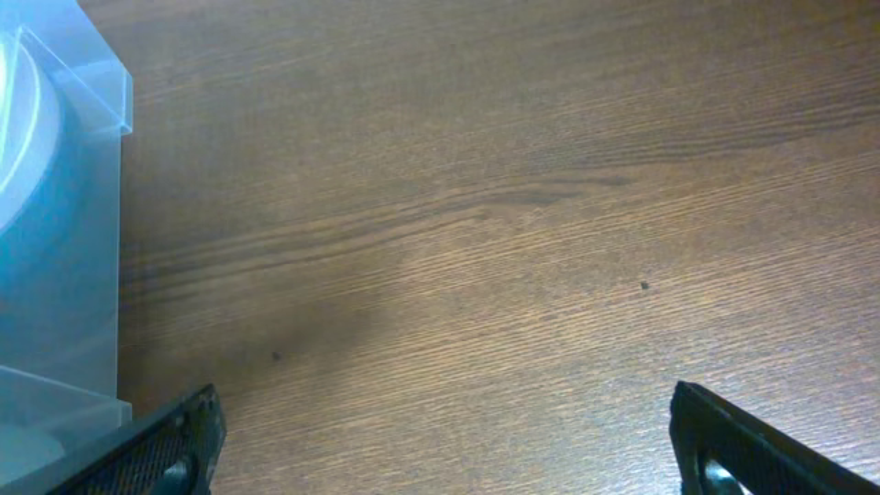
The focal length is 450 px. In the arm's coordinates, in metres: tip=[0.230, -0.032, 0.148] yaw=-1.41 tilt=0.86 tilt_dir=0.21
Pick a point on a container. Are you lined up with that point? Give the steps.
Container: pixel (65, 80)
Where the gripper would land if lowered straight down: (455, 435)
Offset right in the picture ~ -0.241 m
Offset up in the picture ~ 0.202 m
Picture right, in the arm's axes = (cos(yaw), sin(yaw)) = (cos(-1.41), sin(-1.41)) = (0.160, -0.987)
Picture up, in the arm's axes = (-sin(yaw), cos(yaw)) = (0.987, 0.160)
Move = offset right * picture right + offset up * picture up = -0.241 * (0.160, -0.987) + 0.202 * (0.987, 0.160) = (0.161, 0.270) m
Goal = tip + move = (0.230, -0.032) + (0.161, 0.270) = (0.391, 0.238) m
Distance to move = sqrt(0.161**2 + 0.270**2) = 0.314 m
Lined up (within 0.02 m)? 0.314 >= 0.02, so no
